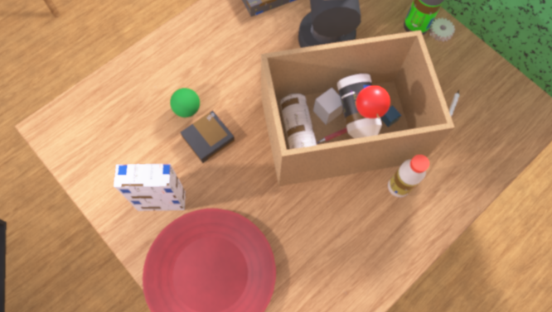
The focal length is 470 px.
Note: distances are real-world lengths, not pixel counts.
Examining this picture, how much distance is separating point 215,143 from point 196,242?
0.196 m

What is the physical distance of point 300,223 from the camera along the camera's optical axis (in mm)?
917

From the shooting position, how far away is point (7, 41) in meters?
1.986

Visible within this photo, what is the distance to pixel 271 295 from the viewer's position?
84.6cm

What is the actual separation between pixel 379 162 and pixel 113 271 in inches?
44.89

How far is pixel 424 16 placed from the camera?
3.321 feet

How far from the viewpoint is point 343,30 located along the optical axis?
95.2 centimetres

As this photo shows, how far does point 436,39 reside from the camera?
1.071 m

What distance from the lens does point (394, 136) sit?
802mm

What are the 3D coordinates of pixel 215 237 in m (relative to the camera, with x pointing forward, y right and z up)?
(0.899, -0.116, -0.154)

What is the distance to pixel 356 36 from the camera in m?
1.074

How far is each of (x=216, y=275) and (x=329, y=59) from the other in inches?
17.92

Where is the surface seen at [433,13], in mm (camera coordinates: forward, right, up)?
(1004, 332, 301)

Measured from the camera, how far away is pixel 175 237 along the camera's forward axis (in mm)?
888

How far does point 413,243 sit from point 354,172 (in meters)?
0.177

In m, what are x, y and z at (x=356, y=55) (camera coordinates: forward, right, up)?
(0.903, 0.154, 0.191)

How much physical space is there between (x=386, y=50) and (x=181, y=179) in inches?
18.57
